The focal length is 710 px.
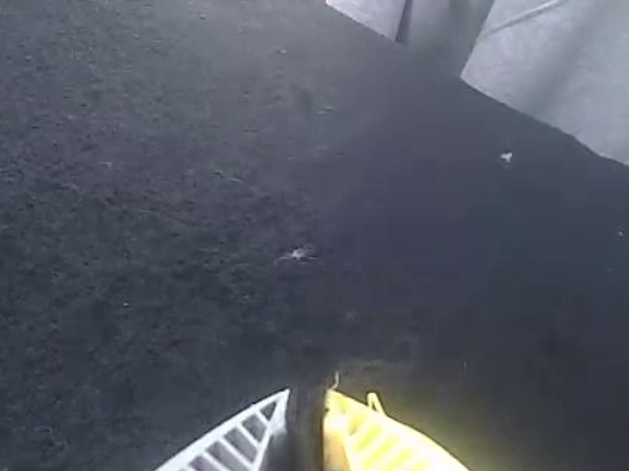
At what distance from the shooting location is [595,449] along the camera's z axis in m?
0.248

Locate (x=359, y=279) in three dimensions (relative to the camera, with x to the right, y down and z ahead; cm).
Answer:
(1.8, 1.8, 28.0)

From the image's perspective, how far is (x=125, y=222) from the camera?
27.2cm

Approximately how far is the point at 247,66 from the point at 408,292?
0.157m

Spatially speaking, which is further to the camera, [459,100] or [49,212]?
[459,100]

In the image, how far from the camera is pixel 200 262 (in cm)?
26.6

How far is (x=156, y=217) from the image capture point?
27.8 cm

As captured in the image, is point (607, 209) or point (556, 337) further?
point (607, 209)

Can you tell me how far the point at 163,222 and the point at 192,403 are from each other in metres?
0.081

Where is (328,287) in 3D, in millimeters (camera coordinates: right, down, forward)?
(5, 20, 273)

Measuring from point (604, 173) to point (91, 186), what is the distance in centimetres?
26.6

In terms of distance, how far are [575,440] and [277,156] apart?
0.173m

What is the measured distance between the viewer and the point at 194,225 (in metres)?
0.280

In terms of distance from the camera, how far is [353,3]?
0.670 metres

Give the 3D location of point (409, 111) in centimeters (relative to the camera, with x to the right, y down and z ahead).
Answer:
(5.1, -6.6, 37.9)

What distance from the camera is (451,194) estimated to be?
0.336 metres

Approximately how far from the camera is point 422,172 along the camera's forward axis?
343mm

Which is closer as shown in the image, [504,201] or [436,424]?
[436,424]

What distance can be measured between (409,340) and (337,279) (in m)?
0.037

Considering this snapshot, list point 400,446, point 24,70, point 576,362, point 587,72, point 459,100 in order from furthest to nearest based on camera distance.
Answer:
point 587,72 > point 459,100 > point 24,70 > point 576,362 > point 400,446

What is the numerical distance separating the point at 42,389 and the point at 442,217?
18.3cm

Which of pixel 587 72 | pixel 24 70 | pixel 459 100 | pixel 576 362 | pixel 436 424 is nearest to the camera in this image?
pixel 436 424

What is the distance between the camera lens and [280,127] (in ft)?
1.115
